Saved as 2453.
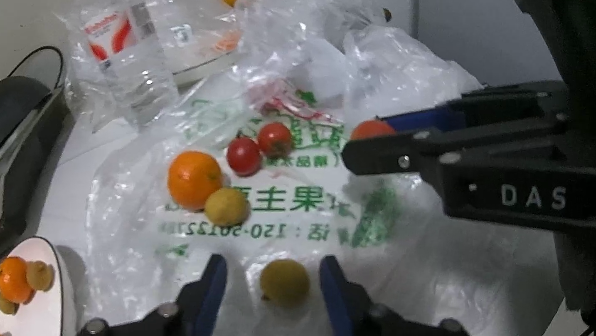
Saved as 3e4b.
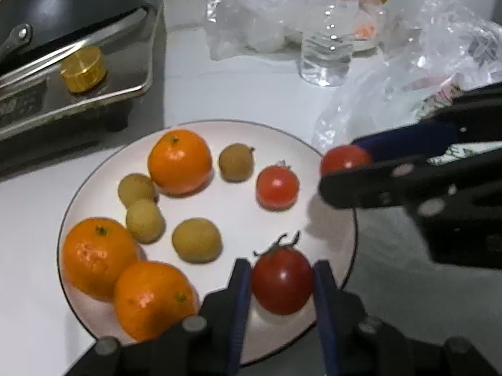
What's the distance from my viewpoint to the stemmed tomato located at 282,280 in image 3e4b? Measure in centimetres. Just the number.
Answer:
10.7
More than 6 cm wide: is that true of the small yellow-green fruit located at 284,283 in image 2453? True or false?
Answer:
False.
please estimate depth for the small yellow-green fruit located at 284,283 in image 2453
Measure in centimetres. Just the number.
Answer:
11.9
